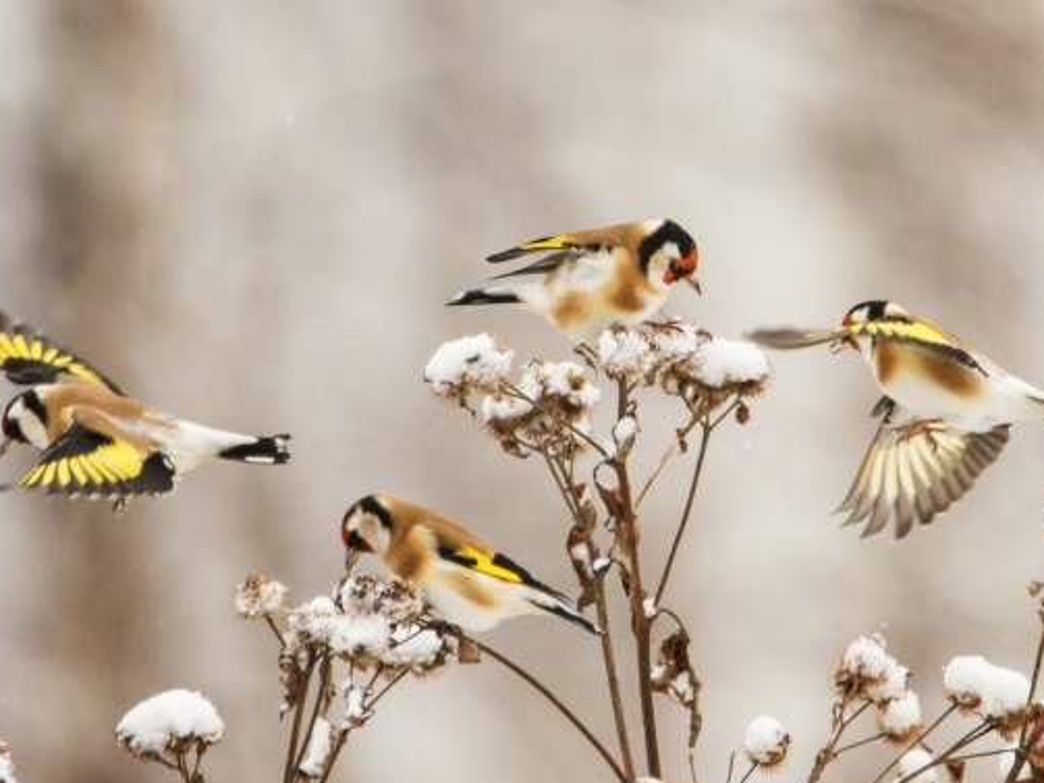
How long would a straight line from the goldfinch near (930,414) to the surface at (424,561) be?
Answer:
247 mm
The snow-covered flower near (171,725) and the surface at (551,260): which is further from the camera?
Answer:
the surface at (551,260)
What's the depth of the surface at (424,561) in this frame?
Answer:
1086 mm
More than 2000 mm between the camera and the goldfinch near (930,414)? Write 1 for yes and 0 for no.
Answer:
0
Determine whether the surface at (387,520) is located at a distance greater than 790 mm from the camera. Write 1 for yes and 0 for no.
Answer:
1
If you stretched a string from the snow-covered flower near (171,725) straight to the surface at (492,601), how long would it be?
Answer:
182 mm
